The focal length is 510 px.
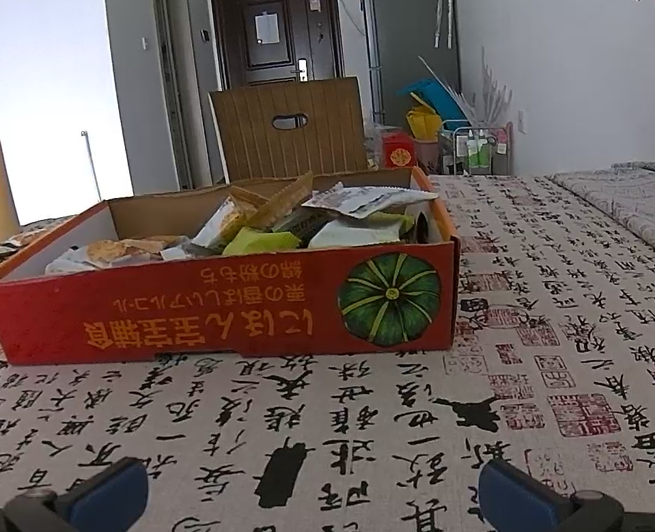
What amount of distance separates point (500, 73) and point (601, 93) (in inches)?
40.25

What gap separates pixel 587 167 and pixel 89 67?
2599mm

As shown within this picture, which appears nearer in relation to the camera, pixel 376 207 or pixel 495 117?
pixel 376 207

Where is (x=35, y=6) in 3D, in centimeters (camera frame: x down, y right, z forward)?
(-164.2, -170.8, 240.5)

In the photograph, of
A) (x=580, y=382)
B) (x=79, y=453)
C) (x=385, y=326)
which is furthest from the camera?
(x=385, y=326)

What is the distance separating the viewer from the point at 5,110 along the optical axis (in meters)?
2.633

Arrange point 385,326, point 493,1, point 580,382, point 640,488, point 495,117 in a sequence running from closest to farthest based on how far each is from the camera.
point 640,488
point 580,382
point 385,326
point 493,1
point 495,117

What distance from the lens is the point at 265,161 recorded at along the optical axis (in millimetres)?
1298

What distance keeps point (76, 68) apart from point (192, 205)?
105.97 inches

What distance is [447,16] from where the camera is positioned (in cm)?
281.8

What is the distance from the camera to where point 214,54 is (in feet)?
14.758

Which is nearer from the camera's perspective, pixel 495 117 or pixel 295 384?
pixel 295 384

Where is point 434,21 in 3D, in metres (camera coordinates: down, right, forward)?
(-1.531, 0.656, 2.846)

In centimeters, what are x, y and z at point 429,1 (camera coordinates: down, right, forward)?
(-165.1, 62.1, 279.8)

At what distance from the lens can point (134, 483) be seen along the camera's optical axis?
109mm

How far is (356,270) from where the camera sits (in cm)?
28.1

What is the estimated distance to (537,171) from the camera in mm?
1754

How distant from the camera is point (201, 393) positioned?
0.918ft

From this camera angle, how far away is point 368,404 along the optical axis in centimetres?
25.8

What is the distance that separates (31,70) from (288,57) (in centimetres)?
258.2

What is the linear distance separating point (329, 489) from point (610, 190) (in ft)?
2.048

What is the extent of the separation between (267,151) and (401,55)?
2.031m

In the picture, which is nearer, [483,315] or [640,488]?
[640,488]
